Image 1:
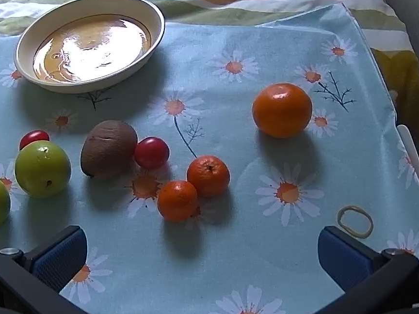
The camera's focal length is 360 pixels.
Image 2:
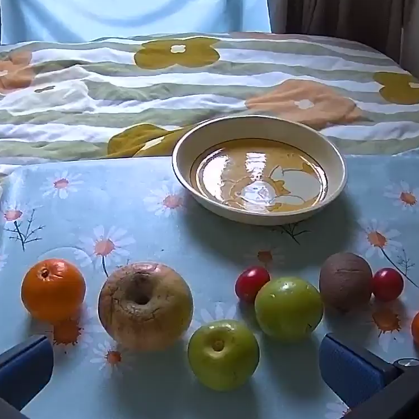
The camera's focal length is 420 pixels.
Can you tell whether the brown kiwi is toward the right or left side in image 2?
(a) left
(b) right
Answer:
b
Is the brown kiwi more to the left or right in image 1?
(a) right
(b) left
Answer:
b
